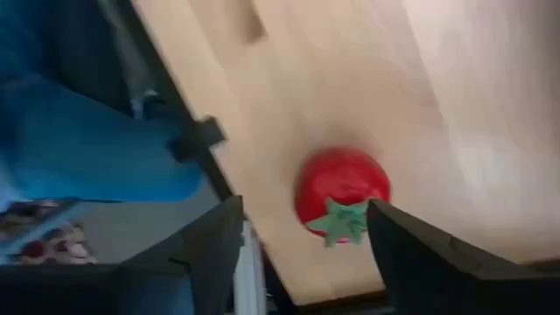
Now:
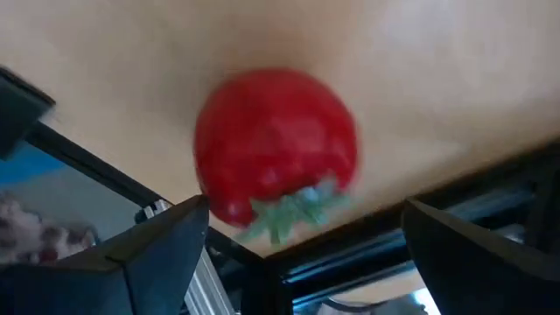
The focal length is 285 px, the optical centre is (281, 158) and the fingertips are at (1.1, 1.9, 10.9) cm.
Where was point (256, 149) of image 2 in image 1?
[335, 177]
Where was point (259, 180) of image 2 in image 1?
[333, 193]
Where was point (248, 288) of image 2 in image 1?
out of view
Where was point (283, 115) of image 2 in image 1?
[353, 167]
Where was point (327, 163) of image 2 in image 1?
[370, 196]
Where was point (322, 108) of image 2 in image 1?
[373, 171]
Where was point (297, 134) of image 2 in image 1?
[358, 176]
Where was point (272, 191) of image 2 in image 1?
[337, 200]
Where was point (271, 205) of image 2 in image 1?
[336, 205]
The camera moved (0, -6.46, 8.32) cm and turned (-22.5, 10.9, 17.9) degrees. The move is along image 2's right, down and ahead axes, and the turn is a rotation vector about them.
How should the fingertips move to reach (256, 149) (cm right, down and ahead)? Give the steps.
Same point in image 1: (335, 177)
Lens distortion: small
With the camera's turn undone = (335, 177) rotated by (22.5, -10.9, -17.9) degrees = (267, 54)
Shift in y = 54 - 149 = -95 px
Pixels from centre = 54 - 158 = -104 px
Depth = (focal length × move down - pixels from centre × move ahead) / shift = (285 × (-6.46) - (-104) × 8.32) / (-95) = (-1841.1 - (-865.28)) / (-95) = -975.82 / (-95) = 10.3 cm
Right of the camera = (x - centre x) × depth / focal length = (256 - 281) × 10.3 / 285 = -0.9 cm
Down from the camera = (y - centre y) × depth / focal length = (149 - 158) × 10.3 / 285 = -0.3 cm
From the fingertips = (right, down, depth) - fingertips = (-0.9, -0.3, 10.3) - (1.1, 1.9, 10.9) = (-2.0, -2.2, -0.6) cm
Between the fingers? no
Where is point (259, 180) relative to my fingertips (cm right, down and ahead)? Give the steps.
Same point in image 1: (333, 193)
Lens distortion: small
With the camera's turn undone = (333, 193) rotated by (22.5, -10.9, -17.9) degrees = (270, 71)
Shift in y = 71 - 180 = -109 px
Pixels from centre = 71 - 158 = -87 px
Depth = (focal length × move down - pixels from centre × move ahead) / shift = (285 × (-6.46) - (-87) × 8.32) / (-109) = (-1841.1 - (-723.84)) / (-109) = -1117.26 / (-109) = 10.3 cm
Right of the camera = (x - centre x) × depth / focal length = (259 - 281) × 10.3 / 285 = -0.8 cm
Down from the camera = (y - centre y) × depth / focal length = (180 - 158) × 10.3 / 285 = 0.8 cm
From the fingertips = (right, down, depth) - fingertips = (-0.8, 0.8, 10.3) - (1.1, 1.9, 10.9) = (-1.9, -1.1, -0.6) cm
Between the fingers? maybe
